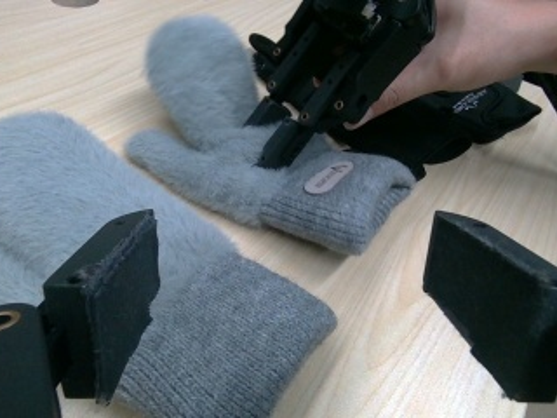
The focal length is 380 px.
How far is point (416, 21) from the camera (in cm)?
18.9
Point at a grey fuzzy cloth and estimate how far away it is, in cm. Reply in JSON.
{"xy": [328, 199], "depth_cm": 20.5}
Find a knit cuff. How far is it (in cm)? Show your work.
Position in the image: (225, 349)
Edges: (166, 310), (279, 394)
Apparent size = √((279 - 166)² + (394 - 310)²) = 141 px
Actual size ≈ 5.8 cm
Depth = focal length × actual size / apparent size = 380 × 5.8 / 141 = 15.6 cm
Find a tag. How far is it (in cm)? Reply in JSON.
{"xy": [329, 176], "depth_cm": 21.9}
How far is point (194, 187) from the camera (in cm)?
23.6
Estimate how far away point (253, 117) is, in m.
0.25
